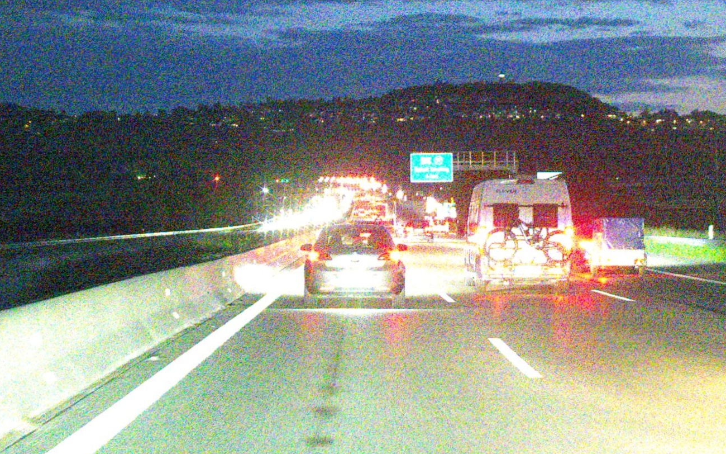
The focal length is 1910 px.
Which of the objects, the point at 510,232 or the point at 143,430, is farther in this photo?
the point at 510,232

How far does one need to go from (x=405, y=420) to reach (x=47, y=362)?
297 centimetres

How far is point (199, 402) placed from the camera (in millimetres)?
15992

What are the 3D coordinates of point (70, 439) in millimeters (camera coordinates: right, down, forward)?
(-2030, 1459, 13276)

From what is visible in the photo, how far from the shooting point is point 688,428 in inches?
563

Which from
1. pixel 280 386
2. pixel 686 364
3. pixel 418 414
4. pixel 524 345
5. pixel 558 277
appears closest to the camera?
pixel 418 414

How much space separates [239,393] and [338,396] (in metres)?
0.89

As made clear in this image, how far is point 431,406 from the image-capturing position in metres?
15.7

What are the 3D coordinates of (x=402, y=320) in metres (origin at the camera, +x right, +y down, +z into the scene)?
(0.60, 1.40, 28.77)

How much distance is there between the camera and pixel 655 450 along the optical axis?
41.9ft

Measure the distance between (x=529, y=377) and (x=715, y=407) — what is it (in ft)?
10.6

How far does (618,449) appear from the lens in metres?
12.8

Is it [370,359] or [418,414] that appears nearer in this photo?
[418,414]

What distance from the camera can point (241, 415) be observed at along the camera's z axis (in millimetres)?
14874

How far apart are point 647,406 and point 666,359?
216 inches

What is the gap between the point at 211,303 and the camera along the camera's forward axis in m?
29.2

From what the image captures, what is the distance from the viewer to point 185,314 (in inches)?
993

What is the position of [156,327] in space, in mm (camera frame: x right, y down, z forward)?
(-2380, 1160, 22117)

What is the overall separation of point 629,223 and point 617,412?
36.8 meters

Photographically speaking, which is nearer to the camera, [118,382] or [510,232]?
[118,382]

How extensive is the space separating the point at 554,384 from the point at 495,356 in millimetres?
3605

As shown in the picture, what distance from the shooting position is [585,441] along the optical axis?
13.4 metres

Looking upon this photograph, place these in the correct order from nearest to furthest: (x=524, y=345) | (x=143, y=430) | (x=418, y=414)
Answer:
(x=143, y=430), (x=418, y=414), (x=524, y=345)
